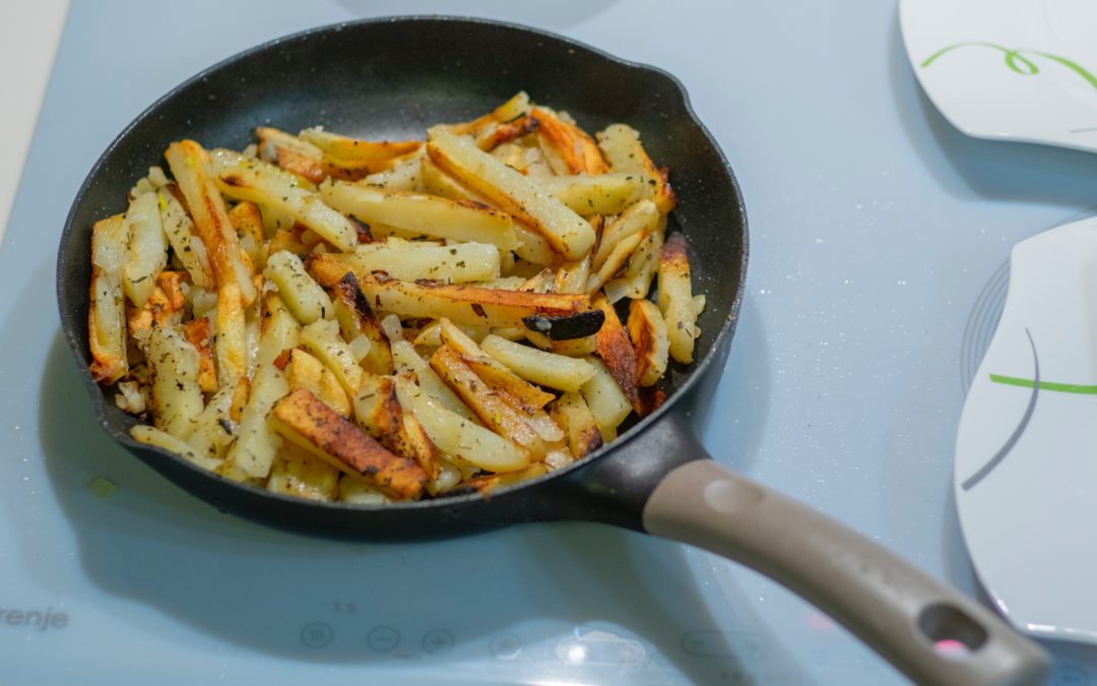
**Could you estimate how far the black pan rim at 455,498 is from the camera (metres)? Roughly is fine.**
around 0.53 m

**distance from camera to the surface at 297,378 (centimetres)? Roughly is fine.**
around 56 cm

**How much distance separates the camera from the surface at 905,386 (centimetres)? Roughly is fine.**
around 63 cm

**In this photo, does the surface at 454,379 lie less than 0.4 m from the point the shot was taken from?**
no

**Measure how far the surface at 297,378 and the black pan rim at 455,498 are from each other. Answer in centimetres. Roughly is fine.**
around 8 cm

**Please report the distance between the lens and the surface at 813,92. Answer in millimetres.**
around 743 mm

